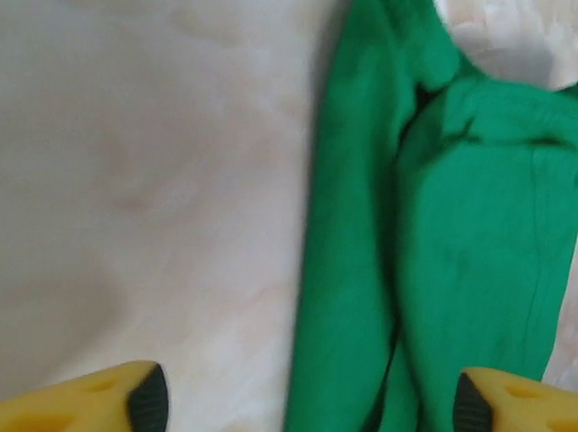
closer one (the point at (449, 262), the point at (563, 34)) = The point at (449, 262).
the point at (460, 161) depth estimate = 160 millimeters.
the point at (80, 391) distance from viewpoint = 79 millimeters.
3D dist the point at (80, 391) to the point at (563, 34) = 302 millimeters.
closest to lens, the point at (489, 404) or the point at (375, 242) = The point at (489, 404).
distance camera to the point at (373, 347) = 152 millimeters.
